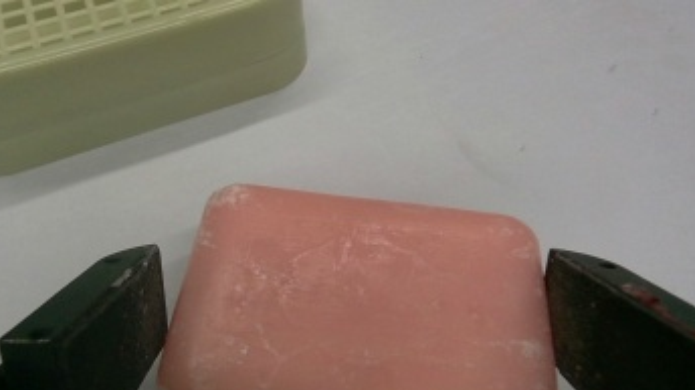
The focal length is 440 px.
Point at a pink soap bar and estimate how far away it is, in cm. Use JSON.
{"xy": [358, 338], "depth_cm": 7.6}
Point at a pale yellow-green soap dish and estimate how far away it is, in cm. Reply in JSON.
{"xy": [31, 79], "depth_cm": 11.6}
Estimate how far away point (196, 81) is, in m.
0.14
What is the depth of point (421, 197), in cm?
13.2
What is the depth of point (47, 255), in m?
0.12
